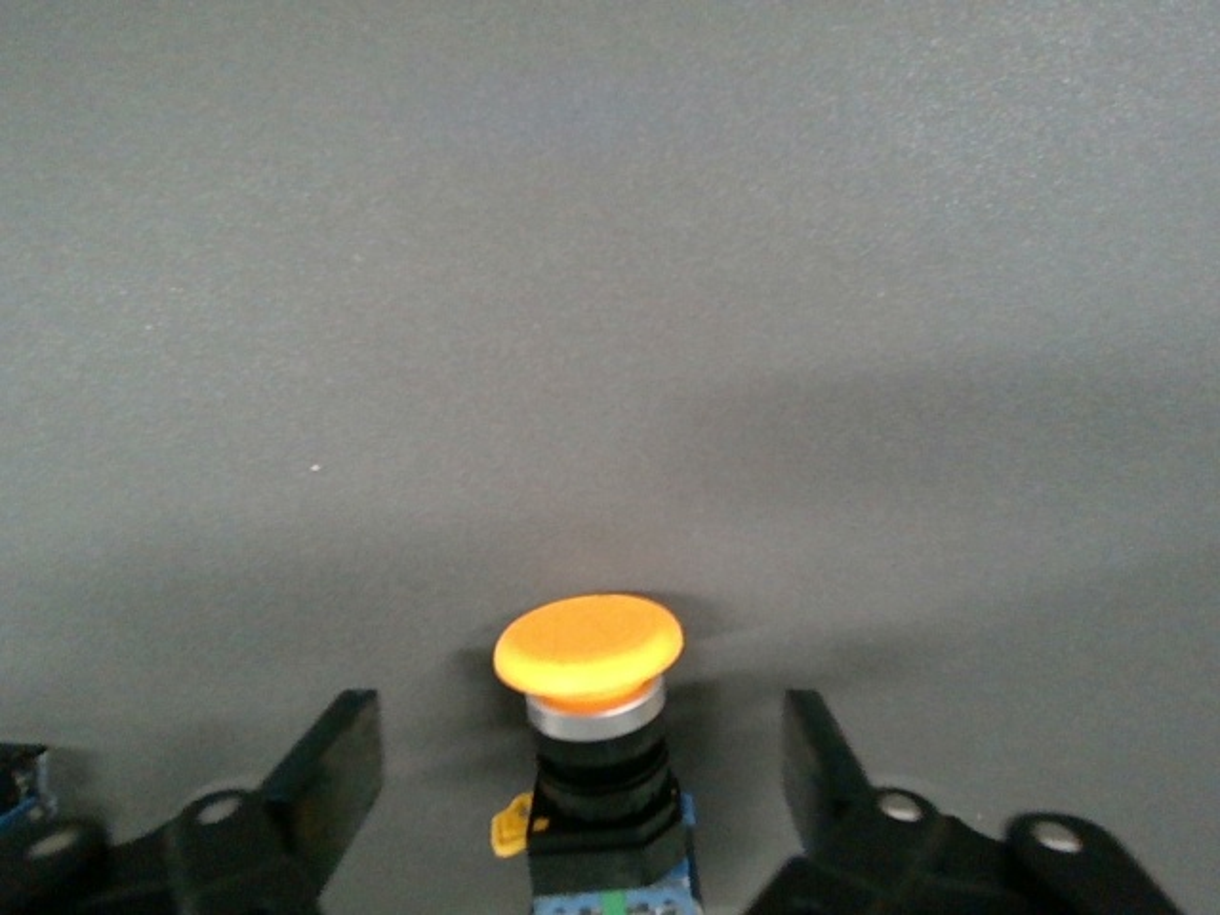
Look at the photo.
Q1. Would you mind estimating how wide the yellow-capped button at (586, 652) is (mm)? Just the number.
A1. 37

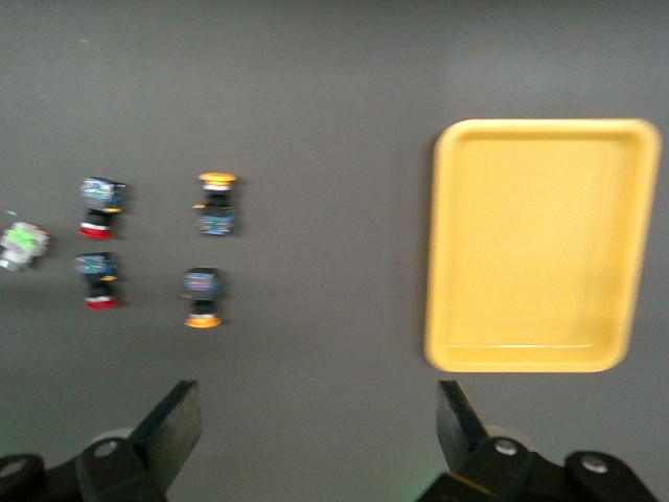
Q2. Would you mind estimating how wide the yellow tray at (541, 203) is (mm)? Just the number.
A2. 268

